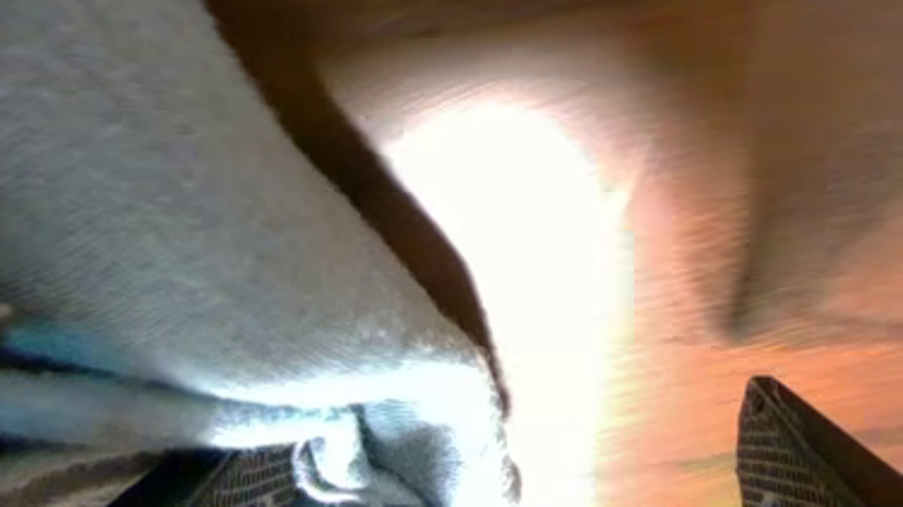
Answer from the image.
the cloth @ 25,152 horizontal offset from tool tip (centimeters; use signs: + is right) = -4
